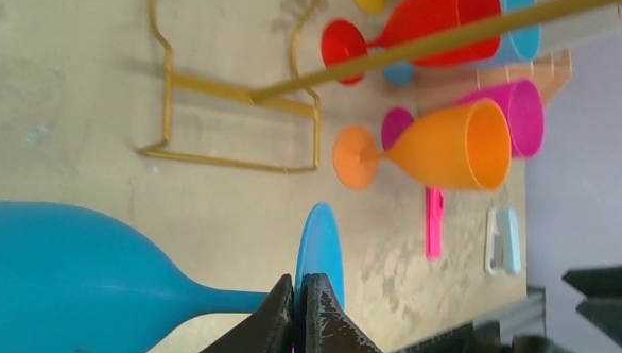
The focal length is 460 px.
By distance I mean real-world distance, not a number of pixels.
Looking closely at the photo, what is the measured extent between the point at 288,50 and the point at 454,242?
37.6cm

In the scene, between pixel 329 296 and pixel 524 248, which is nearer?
pixel 329 296

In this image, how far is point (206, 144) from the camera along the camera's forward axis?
0.407m

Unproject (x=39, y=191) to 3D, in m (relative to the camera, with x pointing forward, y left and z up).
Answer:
(0.321, 0.187, -0.011)

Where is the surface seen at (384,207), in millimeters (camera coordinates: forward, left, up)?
(561, -92, -39)

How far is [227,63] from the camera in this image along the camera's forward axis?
42.5cm

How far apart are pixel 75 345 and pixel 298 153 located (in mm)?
334

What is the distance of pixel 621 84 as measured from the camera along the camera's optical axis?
75.3 cm

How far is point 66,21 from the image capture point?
340mm

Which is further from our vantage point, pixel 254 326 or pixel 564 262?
pixel 564 262

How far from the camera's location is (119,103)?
14.18 inches

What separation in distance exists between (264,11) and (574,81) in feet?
2.059

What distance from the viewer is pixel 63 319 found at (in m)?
0.159

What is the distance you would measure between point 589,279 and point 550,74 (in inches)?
15.94

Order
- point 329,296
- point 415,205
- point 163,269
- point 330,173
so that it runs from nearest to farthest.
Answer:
point 329,296 → point 163,269 → point 330,173 → point 415,205

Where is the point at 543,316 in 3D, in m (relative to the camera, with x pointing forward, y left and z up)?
(0.848, -0.454, -0.271)

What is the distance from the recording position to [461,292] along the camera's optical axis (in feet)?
2.191

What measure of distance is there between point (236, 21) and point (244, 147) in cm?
11.5

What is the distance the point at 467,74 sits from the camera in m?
0.558

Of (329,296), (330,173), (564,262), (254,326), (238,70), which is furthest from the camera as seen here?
(564,262)

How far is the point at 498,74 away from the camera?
53.0 centimetres

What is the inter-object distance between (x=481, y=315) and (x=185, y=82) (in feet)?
1.891

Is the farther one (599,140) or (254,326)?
(599,140)
